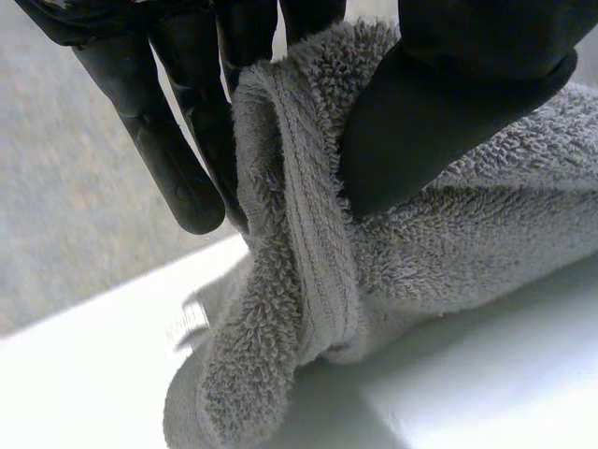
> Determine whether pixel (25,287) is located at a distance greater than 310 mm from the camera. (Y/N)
Y
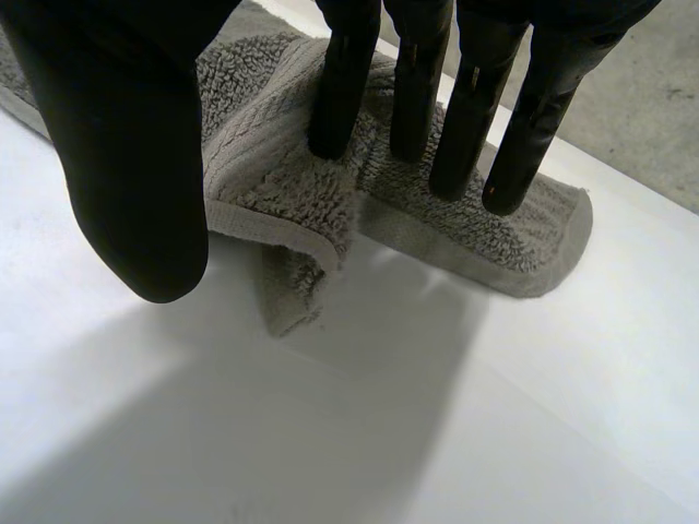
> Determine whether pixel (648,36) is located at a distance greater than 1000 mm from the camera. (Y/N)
N
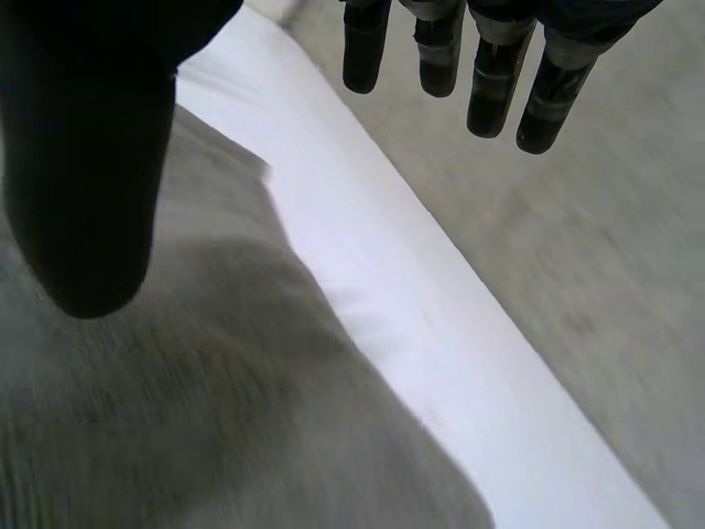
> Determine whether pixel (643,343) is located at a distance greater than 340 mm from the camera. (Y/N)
Y
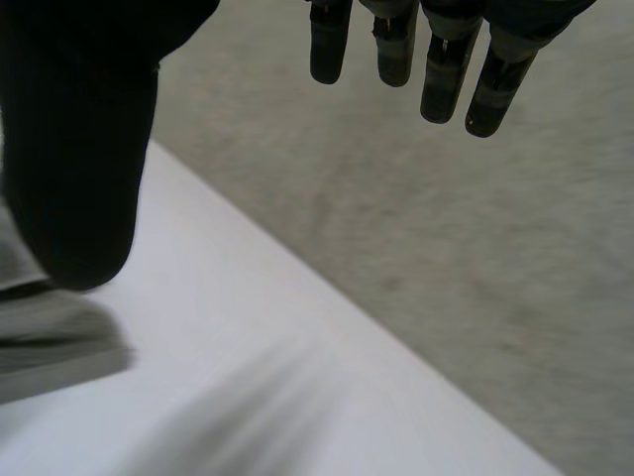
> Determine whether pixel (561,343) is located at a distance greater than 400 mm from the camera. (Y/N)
Y
